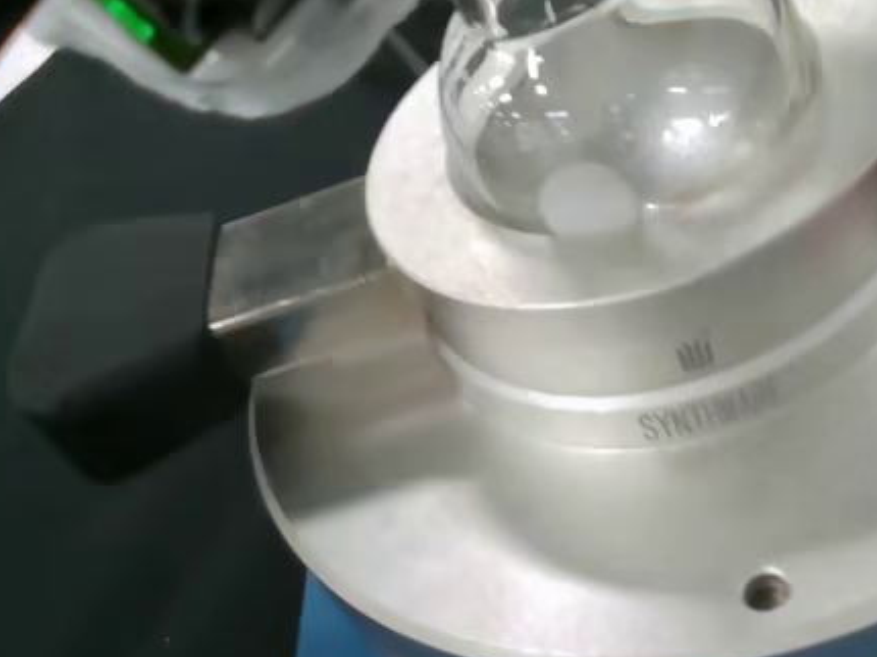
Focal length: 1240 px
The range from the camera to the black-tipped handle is 179 mm.
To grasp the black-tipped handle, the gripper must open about 30 mm.
